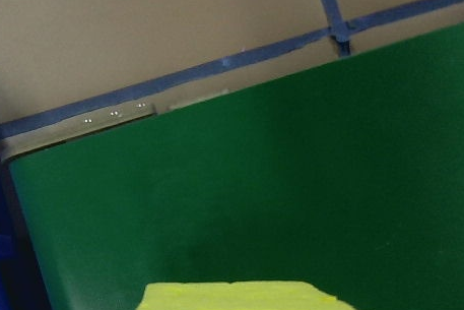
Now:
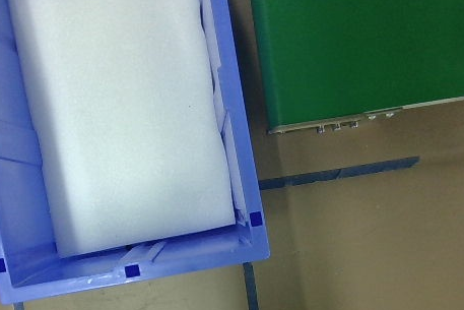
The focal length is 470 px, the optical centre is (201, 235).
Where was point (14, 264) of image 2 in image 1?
out of view
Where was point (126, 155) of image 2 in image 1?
out of view
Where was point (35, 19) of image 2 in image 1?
out of view
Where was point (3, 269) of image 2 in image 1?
out of view
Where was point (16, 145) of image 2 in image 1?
out of view
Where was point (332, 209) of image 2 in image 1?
out of view
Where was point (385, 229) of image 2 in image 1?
out of view
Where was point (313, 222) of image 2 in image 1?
out of view
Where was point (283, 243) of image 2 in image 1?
out of view
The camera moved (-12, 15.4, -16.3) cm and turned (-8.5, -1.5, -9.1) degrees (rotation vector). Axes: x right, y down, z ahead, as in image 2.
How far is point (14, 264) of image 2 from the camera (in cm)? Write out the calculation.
Same point in image 1: out of view, so can't triangulate
Depth by eye: about 35.2 cm
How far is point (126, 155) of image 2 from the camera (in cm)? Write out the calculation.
Same point in image 1: out of view, so can't triangulate
Depth by eye: about 43.9 cm
